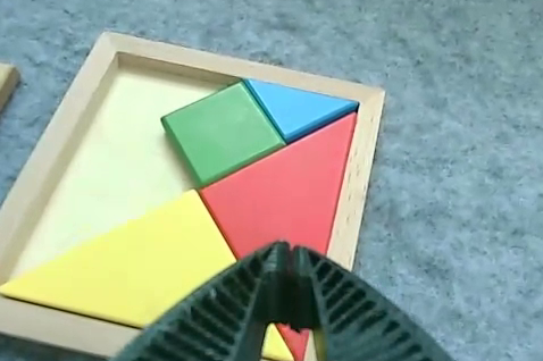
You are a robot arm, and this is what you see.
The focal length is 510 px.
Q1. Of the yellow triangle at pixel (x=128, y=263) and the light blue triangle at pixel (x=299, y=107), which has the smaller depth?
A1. yellow triangle

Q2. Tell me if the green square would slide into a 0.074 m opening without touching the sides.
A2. Yes

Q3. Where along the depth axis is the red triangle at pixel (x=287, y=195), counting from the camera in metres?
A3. 0.181

